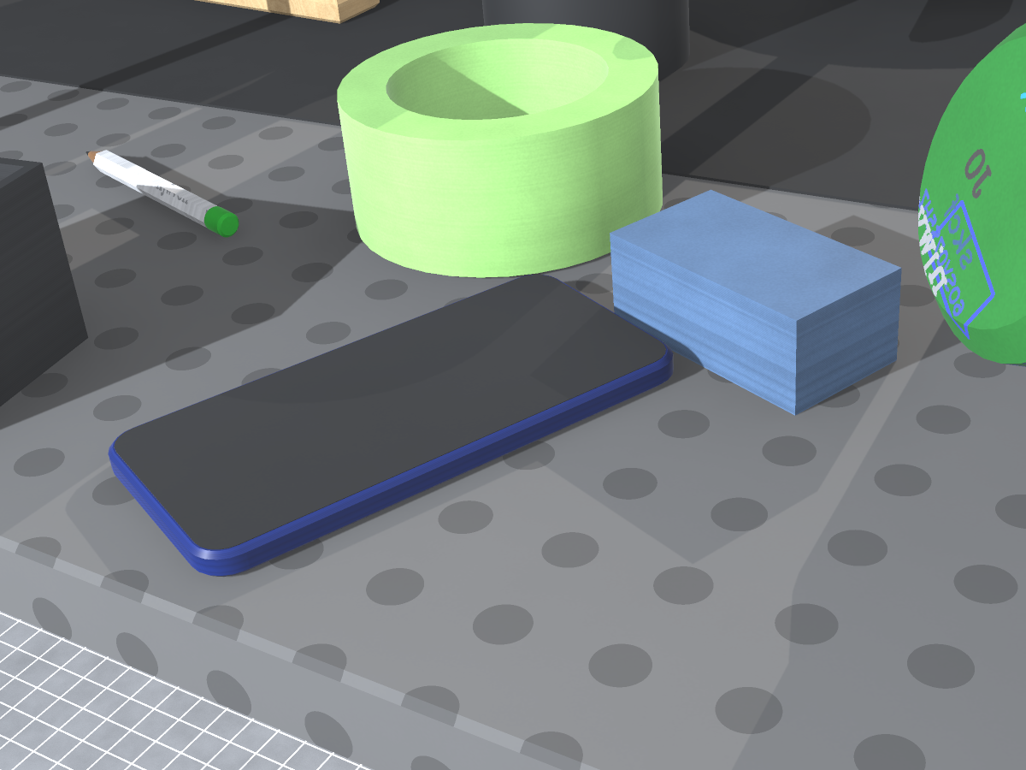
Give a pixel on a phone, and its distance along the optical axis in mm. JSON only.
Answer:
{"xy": [380, 420], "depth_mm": 420}

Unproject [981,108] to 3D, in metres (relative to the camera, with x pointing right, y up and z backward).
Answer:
(0.093, 0.055, -0.306)

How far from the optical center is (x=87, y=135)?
0.644m

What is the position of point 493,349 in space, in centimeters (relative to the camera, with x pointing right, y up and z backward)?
(-0.6, 1.0, -44.8)

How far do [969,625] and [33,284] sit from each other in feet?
0.945

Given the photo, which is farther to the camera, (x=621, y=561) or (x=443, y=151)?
(x=443, y=151)

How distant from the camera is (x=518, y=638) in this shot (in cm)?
35.1

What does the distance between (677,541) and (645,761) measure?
7.4 cm

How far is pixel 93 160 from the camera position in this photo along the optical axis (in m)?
0.605

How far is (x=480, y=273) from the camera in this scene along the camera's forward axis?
50.2 centimetres

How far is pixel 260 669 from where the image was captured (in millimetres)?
363

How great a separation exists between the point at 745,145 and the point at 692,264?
0.506ft

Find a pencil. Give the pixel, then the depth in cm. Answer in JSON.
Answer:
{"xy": [166, 192], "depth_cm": 56.7}

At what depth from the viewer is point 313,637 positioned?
1.174ft

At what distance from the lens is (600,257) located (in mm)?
510

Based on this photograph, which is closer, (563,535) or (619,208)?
(563,535)

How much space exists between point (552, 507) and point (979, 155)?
14.3 cm

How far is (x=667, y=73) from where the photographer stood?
0.643m

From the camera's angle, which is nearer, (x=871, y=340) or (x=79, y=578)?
(x=79, y=578)
